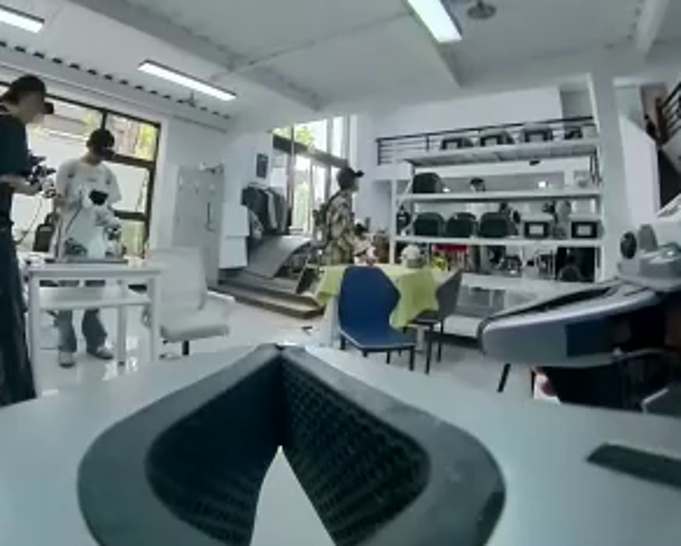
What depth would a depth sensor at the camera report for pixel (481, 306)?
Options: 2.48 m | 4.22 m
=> 4.22 m
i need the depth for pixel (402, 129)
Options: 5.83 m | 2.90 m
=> 5.83 m
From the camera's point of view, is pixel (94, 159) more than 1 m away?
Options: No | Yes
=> Yes
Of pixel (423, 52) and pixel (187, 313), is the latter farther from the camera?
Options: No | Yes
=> No
